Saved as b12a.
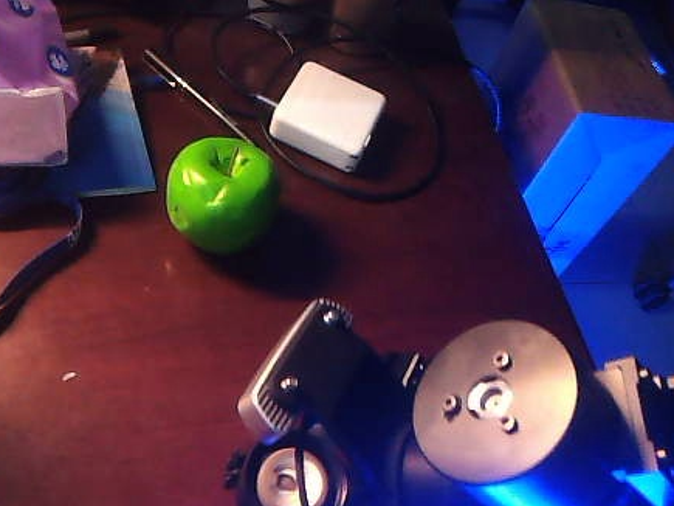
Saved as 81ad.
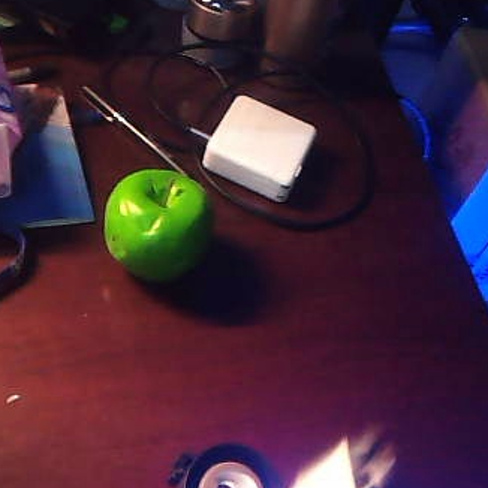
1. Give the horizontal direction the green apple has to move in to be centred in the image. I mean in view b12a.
right
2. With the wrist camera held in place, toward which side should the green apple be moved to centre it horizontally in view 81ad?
right
